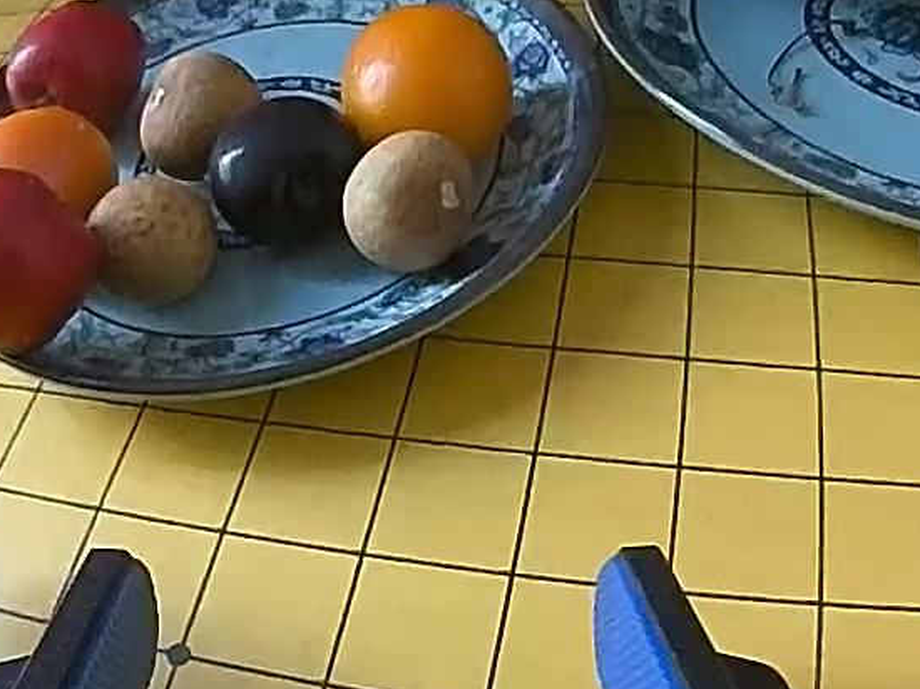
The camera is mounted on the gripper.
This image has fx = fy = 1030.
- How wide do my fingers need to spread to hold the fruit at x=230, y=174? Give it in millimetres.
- 25 mm
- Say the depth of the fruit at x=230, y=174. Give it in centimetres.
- 18.8 cm
